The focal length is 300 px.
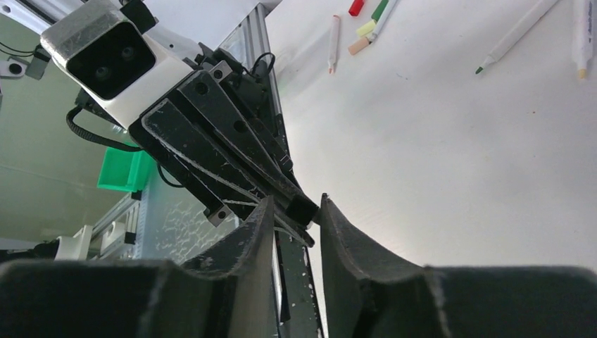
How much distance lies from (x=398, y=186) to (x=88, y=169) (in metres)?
1.549

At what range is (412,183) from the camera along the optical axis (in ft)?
1.059

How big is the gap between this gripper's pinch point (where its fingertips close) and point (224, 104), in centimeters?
8.2

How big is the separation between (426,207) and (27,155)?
1.639 m

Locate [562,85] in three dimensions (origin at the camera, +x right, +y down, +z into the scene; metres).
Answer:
(0.228, -0.073, 0.262)

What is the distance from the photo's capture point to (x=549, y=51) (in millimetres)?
278

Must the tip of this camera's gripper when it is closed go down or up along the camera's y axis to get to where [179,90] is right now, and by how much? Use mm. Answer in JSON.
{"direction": "up", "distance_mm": 64}

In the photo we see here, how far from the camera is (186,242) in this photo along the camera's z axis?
577 millimetres

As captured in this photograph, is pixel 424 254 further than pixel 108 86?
Yes

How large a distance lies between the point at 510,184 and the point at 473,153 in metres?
0.044

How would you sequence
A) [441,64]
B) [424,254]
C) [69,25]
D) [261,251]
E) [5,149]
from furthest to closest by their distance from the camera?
[5,149], [441,64], [424,254], [69,25], [261,251]

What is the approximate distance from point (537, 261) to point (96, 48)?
0.331 meters

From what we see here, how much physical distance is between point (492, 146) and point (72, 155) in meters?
1.593

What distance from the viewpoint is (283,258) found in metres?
0.406

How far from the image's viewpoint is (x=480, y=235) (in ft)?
0.873

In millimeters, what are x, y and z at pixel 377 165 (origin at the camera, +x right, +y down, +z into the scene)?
(91, -4, 359)

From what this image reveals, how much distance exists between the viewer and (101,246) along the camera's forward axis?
867 millimetres

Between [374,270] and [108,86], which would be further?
[108,86]

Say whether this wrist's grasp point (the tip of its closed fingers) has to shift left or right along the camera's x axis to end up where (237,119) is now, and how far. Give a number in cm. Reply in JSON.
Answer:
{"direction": "left", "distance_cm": 3.8}

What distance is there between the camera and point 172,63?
0.607 feet

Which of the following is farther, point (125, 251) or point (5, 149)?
point (5, 149)

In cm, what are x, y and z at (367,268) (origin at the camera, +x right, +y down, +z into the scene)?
(1.5, 2.3, 7.0)

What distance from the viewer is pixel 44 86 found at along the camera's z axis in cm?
108.0

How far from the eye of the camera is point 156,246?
65.0cm

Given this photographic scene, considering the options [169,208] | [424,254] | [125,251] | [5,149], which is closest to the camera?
[424,254]

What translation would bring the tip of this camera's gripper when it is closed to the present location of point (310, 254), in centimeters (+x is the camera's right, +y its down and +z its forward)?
(1.3, 9.0, 23.1)

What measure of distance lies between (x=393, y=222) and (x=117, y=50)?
0.924 feet
